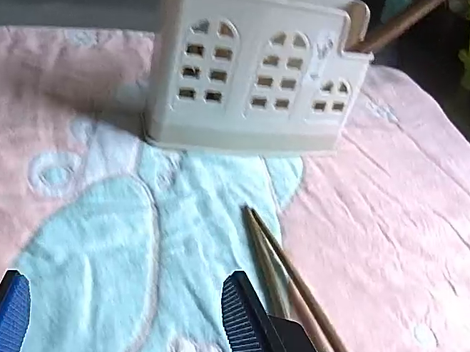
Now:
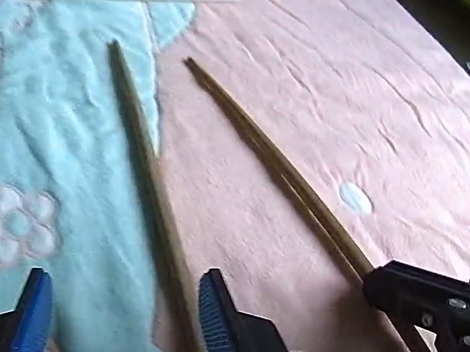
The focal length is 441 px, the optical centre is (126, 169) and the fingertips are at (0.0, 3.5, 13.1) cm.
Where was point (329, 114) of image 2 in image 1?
[408, 265]
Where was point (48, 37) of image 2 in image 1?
[193, 196]
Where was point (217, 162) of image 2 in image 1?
[330, 315]
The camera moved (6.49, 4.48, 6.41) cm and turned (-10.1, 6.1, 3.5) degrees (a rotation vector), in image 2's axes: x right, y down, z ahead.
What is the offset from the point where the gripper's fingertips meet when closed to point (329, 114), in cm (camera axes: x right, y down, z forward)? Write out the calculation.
In image 1: (408, 265)
Lens distortion: too large to triangulate
Depth by eye ≈ 26.0 cm
Right of the camera ≈ 13.0 cm
Down from the camera ≈ -3.5 cm
Offset = (right, down, depth) - fingertips = (13.0, -3.5, 26.0) - (0.0, 3.5, 13.1) = (13.0, -7.0, 12.9) cm
Would the fingertips close on that exact spot? no
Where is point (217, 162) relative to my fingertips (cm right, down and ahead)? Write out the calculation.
In image 1: (330, 315)
Lens distortion: too large to triangulate
Depth by eye ≈ 21.8 cm
Right of the camera = (x - centre x) · depth / focal length = (217 - 126) · 21.8 / 441 = 4.5 cm
Down from the camera = (y - centre y) · depth / focal length = (162 - 169) · 21.8 / 441 = -0.3 cm
Offset = (right, down, depth) - fingertips = (4.5, -0.3, 21.8) - (0.0, 3.5, 13.1) = (4.5, -3.8, 8.7) cm
Would the fingertips close on that exact spot? no
